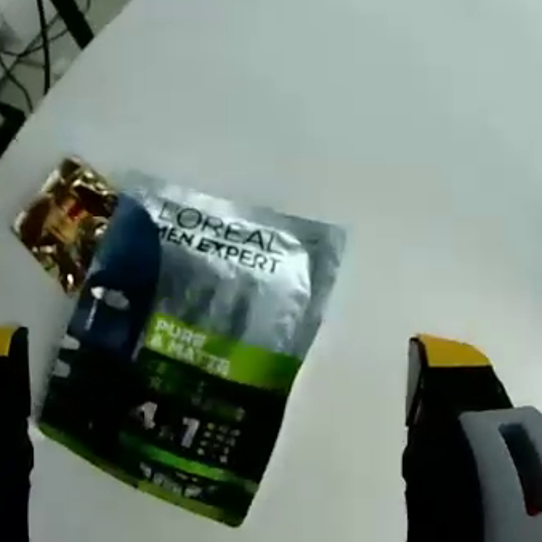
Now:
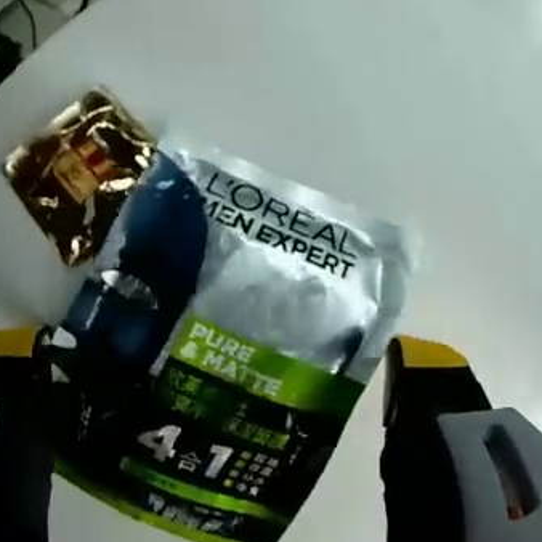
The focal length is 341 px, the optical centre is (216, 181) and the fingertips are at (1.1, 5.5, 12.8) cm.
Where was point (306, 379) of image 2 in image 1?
[251, 358]
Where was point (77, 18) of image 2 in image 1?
[48, 94]
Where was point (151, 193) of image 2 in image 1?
[118, 227]
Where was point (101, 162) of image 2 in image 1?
[79, 213]
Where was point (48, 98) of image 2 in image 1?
[36, 169]
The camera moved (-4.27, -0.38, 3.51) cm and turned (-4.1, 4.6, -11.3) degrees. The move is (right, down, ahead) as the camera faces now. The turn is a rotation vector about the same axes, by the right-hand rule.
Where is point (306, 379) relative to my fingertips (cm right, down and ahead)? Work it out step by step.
Same point in image 1: (251, 358)
Lens distortion: too large to triangulate
Depth by eye ≈ 10.5 cm
Right of the camera ≈ 3.2 cm
Down from the camera ≈ 7.1 cm
Offset = (right, down, depth) - fingertips = (3.2, 7.1, 10.5) - (1.1, 5.5, 12.8) = (2.1, 1.6, -2.3) cm
Between the fingers? maybe
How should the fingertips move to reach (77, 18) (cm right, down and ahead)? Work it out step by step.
Same point in image 1: (48, 94)
Lens distortion: large, but it has little effect on this depth
Corrected for the turn = (48, 94) rotated by (4.1, -4.6, 11.3) degrees = (32, 27)
Disparity in x = 32 - 77 = -45 px
Pixels from centre = 32 - 216 = -184 px
Depth = (focal length × move right - pixels from centre × move ahead) / disparity = (341 × (-4.27) - (-184) × 3.51) / (-45) = (-1456.07 - (-645.84)) / (-45) = -810.23 / (-45) = 18.0 cm
Right of the camera ≈ -8.6 cm
Down from the camera ≈ -10.0 cm
Offset = (right, down, depth) - fingertips = (-8.6, -10.0, 18.0) - (1.1, 5.5, 12.8) = (-9.7, -15.5, 5.2) cm
Between the fingers? no
